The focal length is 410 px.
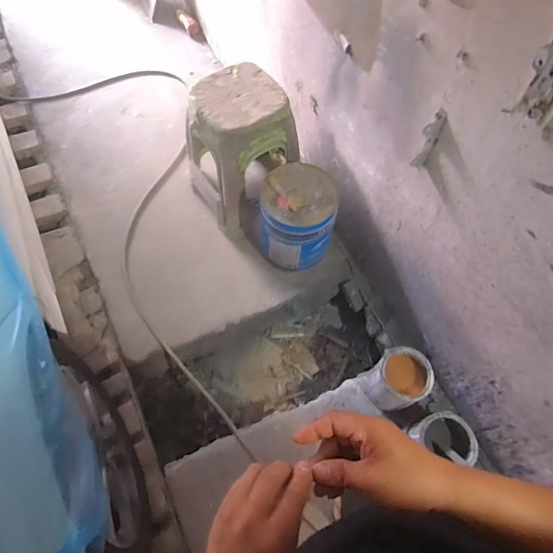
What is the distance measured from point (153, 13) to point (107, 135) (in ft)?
3.115

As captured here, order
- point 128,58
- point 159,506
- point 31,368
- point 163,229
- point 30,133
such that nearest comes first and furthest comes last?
point 31,368, point 159,506, point 163,229, point 30,133, point 128,58

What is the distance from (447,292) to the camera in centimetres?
119.1

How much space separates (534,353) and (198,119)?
1160 mm

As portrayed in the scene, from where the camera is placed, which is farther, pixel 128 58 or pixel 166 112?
pixel 128 58

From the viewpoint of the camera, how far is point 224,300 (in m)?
1.612

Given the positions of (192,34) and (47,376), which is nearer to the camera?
(47,376)

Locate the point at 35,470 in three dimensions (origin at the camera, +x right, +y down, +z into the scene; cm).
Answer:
(-37.6, 30.2, 63.6)

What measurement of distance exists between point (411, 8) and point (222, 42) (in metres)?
1.616

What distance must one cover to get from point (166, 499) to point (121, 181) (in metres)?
1.295

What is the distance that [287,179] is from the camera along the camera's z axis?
4.624 feet

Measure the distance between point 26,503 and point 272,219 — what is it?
1028mm

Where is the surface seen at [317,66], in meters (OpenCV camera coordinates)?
(0.132, -0.670, 1.303)

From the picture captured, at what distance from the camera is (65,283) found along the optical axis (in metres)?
1.570

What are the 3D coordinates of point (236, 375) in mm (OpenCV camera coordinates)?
(-171, 428, 1760)

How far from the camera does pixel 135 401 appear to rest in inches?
55.55

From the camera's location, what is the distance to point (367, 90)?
1.131 metres

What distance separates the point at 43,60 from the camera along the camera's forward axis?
7.198ft

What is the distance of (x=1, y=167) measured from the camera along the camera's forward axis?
49.47 inches

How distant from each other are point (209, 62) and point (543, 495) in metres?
2.414

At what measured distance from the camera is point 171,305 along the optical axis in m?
1.563

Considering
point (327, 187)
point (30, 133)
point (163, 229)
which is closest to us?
point (327, 187)
